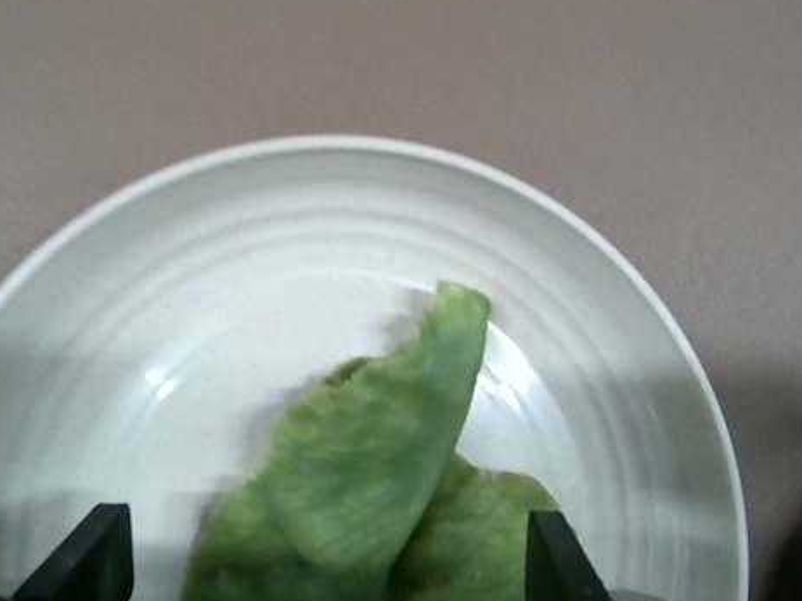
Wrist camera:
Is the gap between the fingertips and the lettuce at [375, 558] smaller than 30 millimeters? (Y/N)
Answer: Y
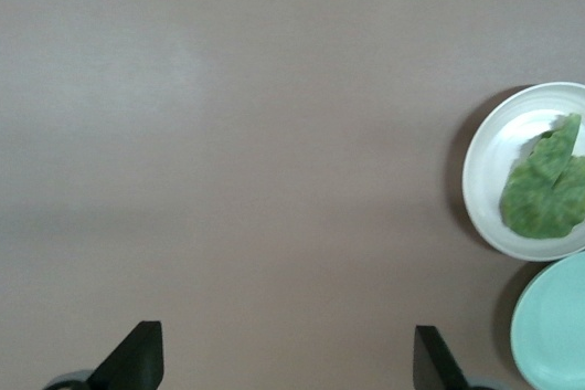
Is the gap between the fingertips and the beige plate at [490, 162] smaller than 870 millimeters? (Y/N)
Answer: Y
